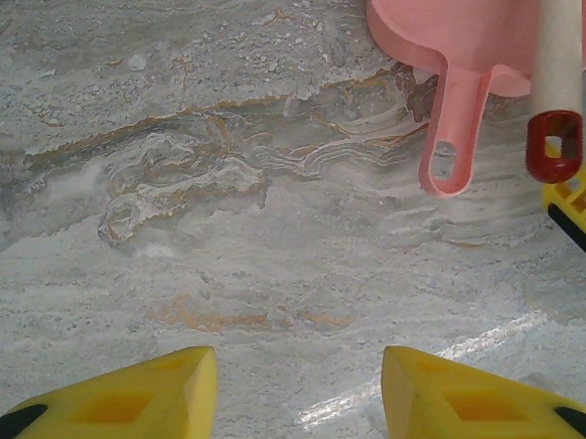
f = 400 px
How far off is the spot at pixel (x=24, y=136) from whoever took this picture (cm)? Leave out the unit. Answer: 23.7
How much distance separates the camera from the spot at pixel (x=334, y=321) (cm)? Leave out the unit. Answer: 24.3
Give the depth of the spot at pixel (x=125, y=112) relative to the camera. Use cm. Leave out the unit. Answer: 23.9
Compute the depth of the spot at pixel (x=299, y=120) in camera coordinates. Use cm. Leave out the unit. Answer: 24.4
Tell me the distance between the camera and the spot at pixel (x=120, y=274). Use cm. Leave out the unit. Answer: 23.8
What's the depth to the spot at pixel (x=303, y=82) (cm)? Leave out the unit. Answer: 24.4
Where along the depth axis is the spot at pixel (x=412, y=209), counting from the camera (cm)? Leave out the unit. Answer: 24.6
